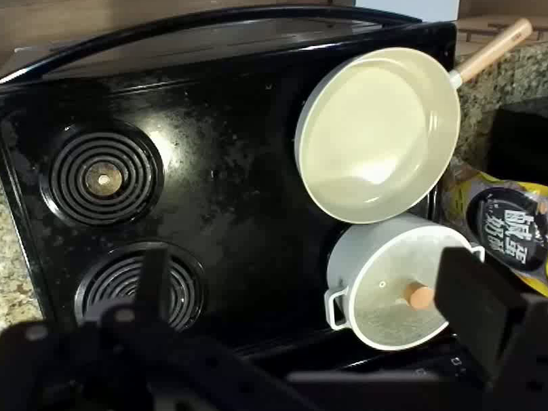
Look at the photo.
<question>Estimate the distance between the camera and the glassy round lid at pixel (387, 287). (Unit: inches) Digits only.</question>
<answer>36.0</answer>
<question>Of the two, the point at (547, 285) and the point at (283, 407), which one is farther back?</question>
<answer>point at (547, 285)</answer>
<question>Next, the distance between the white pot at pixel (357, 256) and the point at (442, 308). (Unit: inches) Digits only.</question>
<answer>28.3</answer>
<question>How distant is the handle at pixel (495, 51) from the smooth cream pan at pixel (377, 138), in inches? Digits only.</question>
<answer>9.1</answer>
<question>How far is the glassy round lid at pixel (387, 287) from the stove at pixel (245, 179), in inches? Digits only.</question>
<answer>12.8</answer>
